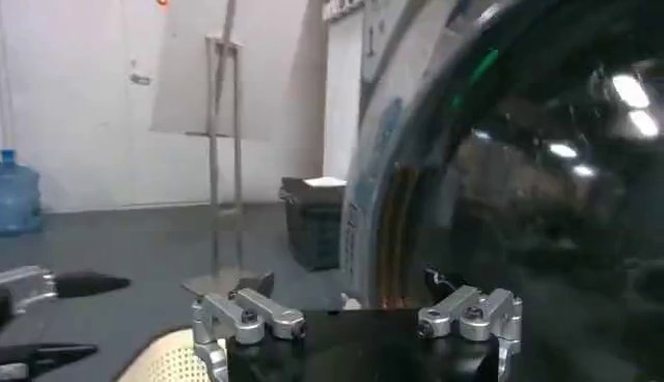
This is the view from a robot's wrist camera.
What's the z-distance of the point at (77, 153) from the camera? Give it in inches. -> Around 95.3in
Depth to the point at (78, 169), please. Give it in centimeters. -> Around 244.1cm
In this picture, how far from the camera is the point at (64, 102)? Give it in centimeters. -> Around 234.1cm
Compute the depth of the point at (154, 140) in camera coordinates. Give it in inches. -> Around 104.6in
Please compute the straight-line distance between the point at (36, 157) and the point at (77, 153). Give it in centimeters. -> Around 22.5cm
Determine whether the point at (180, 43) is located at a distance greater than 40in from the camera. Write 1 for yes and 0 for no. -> 1
